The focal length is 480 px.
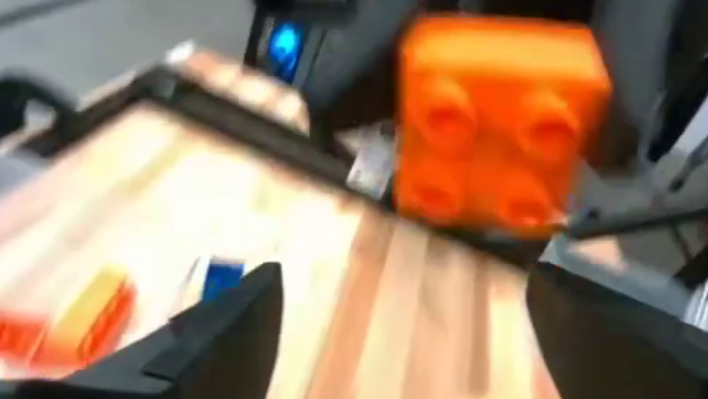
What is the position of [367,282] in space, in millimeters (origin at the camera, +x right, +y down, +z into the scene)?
(15, 90, 516)

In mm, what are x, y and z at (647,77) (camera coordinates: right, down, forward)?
(45, -19, 71)

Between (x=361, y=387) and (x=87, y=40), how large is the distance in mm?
2473

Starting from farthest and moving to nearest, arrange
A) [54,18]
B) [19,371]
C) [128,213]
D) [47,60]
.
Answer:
[54,18]
[47,60]
[128,213]
[19,371]

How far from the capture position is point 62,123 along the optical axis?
502 millimetres

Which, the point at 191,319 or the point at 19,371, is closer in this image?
the point at 191,319

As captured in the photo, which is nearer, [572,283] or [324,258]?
[572,283]

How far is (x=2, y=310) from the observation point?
35.4 cm

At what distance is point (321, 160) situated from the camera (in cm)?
63.7

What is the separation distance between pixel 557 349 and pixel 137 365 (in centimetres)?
7.5

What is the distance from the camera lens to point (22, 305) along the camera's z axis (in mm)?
361

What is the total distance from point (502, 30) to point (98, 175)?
50.4 centimetres

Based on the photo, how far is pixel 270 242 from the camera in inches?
20.04

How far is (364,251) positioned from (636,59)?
1.601ft

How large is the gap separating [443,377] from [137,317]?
0.282 m

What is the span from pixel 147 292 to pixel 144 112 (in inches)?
11.14

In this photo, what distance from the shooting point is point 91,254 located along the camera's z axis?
418 mm

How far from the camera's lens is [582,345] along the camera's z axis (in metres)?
0.083

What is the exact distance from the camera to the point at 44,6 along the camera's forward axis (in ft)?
7.889

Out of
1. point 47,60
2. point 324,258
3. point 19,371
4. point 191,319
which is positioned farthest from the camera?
point 47,60

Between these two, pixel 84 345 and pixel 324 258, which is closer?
pixel 84 345

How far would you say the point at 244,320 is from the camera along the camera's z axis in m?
0.080

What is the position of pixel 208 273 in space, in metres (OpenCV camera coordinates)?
(-0.128, 0.066, 0.421)
